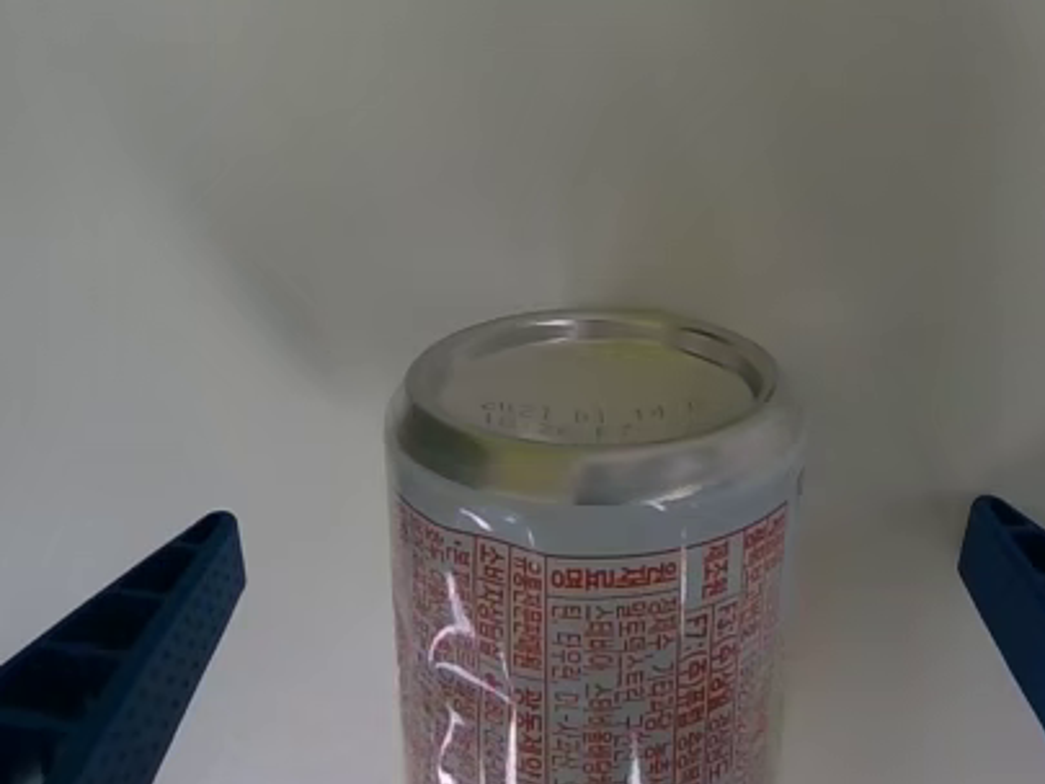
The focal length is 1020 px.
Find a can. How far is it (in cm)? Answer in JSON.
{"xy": [592, 578], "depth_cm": 10.6}
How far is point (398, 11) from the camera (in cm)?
15.4
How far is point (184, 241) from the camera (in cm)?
18.2
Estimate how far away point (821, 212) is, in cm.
13.7
